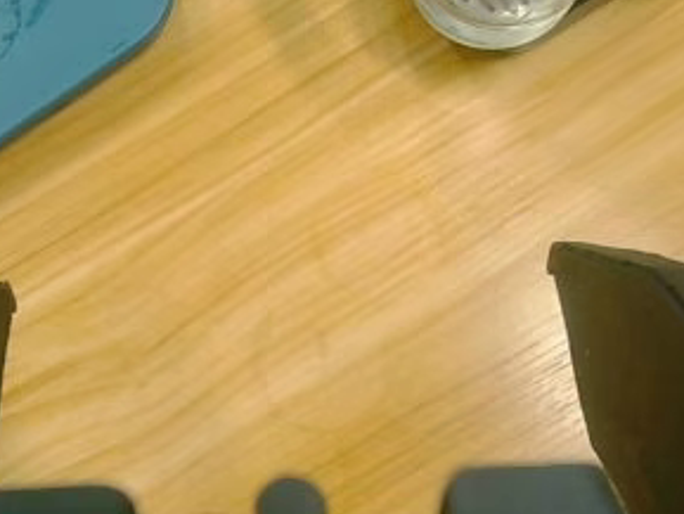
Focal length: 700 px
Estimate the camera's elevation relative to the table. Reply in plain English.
The camera is at 27.9 cm.
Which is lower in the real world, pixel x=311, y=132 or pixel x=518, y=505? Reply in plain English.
It's pixel x=311, y=132.
